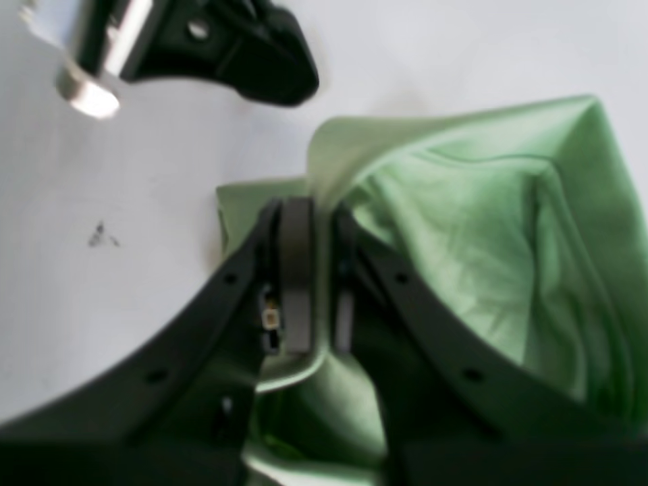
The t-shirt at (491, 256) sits 0.181 m from the camera.
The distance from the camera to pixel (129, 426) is 0.048 m.
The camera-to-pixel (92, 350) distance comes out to 0.196 m.
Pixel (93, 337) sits 0.196 m from the camera.
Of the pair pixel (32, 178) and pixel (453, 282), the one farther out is pixel (32, 178).
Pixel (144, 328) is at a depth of 0.197 m.
